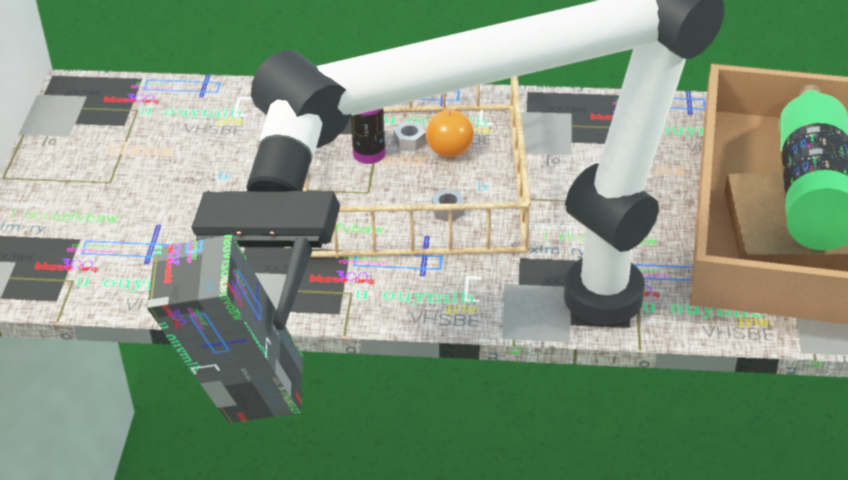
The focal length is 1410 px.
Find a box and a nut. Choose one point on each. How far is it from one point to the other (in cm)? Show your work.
Box: at (225, 328), depth ≈ 122.2 cm
Nut: at (409, 136), depth ≈ 192.4 cm
Offset in the image plane ≈ 26.6 cm
Depth offset = 192.4 - 122.2 = 70.2 cm
Straight-line distance = sqrt(offset in the image plane^2 + depth offset^2) = sqrt(26.6^2 + 70.2^2) = 75.1 cm
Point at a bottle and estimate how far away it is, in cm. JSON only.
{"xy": [815, 169], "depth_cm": 167.9}
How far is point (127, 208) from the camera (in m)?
1.855
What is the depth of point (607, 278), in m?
1.653
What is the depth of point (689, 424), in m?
2.588
